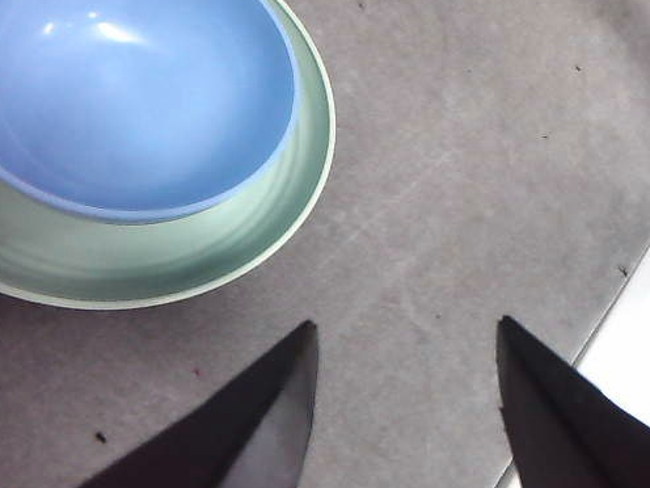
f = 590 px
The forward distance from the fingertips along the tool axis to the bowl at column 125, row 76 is 19cm.
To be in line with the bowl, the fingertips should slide 14cm to the left.
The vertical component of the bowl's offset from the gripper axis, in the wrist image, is 2cm up.
